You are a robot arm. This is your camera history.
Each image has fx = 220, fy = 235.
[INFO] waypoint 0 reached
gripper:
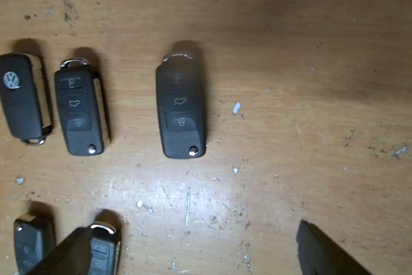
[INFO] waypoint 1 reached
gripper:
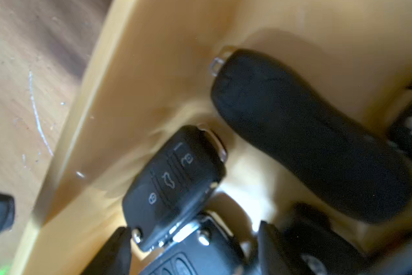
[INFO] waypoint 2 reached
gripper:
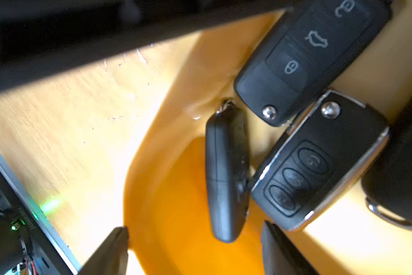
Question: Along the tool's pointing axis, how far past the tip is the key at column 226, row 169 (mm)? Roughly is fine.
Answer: 20 millimeters.

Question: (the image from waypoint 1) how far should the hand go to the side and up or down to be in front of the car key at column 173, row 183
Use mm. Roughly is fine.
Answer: Left: 8 millimeters, up: 15 millimeters.

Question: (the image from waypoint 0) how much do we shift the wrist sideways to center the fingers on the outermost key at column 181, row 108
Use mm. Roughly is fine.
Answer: Left: 6 millimeters.

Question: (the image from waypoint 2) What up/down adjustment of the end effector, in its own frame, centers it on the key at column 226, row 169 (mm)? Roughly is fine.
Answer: Up: 18 millimeters.

